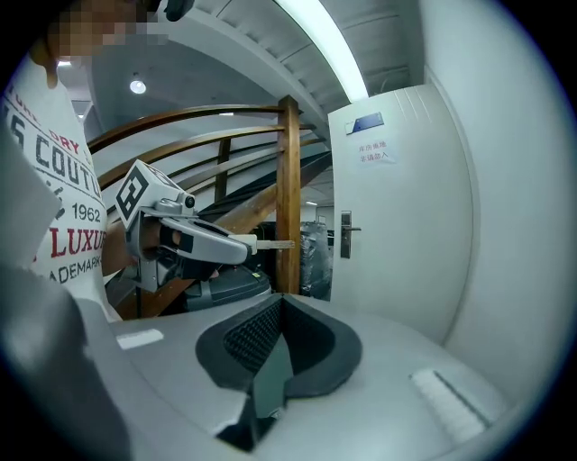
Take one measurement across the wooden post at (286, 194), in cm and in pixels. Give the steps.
Physical span ≈ 20.1 cm
Edges: (277, 194), (299, 195)
Span in the image = √((299 - 277)² + (195 - 194)²) = 22 px
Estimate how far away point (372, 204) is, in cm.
84.1
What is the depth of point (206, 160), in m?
1.93
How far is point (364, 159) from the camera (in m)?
0.85
